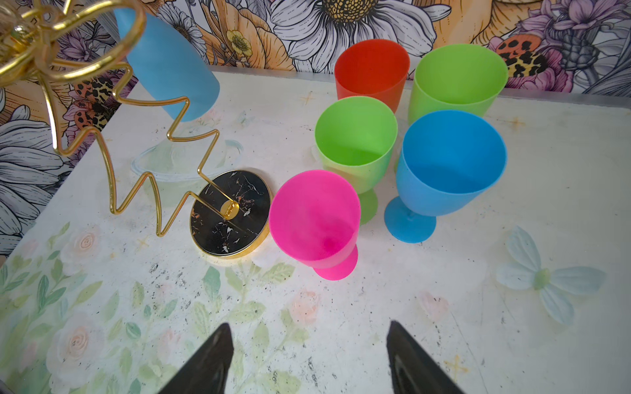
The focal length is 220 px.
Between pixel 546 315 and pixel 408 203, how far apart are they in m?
0.229

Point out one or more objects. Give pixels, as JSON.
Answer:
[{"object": "blue wine glass", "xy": [166, 64]}]

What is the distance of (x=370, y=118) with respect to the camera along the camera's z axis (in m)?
0.250

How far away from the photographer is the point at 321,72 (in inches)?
20.57

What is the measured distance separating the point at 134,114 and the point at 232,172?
15.24 inches

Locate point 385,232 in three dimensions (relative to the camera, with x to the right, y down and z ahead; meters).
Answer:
(0.120, 0.035, 0.344)

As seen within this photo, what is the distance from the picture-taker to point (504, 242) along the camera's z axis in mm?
308

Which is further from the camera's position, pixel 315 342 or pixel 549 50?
pixel 549 50

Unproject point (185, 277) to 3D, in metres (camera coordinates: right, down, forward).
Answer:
(-0.213, 0.112, 0.380)

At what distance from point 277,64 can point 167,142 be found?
319 millimetres

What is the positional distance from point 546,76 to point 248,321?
0.628 meters

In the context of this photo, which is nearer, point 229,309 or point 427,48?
point 229,309

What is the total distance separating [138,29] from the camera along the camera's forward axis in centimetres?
9.4

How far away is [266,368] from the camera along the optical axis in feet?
1.008

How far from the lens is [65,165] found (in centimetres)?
57.4

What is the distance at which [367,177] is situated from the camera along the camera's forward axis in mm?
225

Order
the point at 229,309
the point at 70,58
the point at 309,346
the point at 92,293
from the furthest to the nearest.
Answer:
1. the point at 70,58
2. the point at 92,293
3. the point at 229,309
4. the point at 309,346

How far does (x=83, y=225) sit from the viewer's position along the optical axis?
0.469 meters
